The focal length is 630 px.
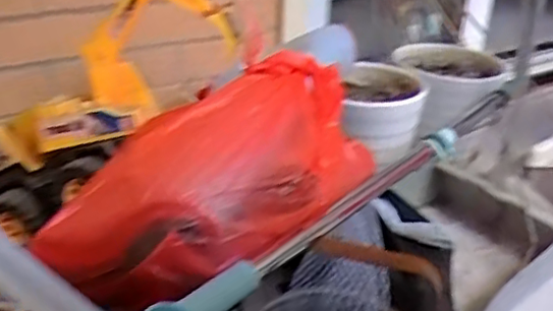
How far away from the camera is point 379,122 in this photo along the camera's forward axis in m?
1.06

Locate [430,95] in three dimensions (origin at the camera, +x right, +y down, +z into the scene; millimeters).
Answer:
(276, -108, 1139)

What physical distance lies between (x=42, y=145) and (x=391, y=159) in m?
0.59

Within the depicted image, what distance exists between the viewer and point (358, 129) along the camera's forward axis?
3.364 feet

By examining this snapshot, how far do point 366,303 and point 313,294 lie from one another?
0.06 metres

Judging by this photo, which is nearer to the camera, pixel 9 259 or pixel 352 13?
pixel 9 259

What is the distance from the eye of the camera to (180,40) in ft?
3.08

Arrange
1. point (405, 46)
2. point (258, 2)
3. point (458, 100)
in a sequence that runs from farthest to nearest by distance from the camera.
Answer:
point (405, 46) > point (458, 100) > point (258, 2)

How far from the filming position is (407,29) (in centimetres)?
143.6

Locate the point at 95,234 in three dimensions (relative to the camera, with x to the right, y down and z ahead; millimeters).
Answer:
(-144, 63, 498)

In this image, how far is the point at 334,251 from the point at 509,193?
509 millimetres

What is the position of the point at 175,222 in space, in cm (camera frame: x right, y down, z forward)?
(-7.4, 4.9, 46.4)

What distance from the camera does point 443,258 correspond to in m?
0.87

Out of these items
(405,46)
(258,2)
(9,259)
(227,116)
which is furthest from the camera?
(405,46)

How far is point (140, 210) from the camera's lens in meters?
0.48

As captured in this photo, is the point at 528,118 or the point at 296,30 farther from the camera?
the point at 528,118

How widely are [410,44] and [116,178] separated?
3.239ft

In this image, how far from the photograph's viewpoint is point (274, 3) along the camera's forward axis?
1.14 m

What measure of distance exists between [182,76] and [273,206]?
535 mm

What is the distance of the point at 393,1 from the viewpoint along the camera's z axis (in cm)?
139.0

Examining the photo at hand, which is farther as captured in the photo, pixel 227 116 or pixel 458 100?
pixel 458 100

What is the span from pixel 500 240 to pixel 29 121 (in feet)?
2.60

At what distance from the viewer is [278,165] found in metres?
0.58
